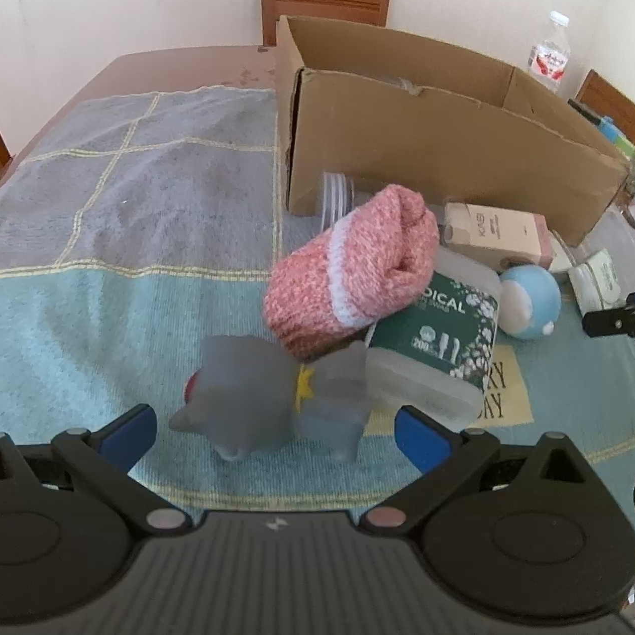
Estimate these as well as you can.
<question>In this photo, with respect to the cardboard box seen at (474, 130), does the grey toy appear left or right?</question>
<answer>left</answer>
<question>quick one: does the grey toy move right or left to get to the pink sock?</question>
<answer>right</answer>
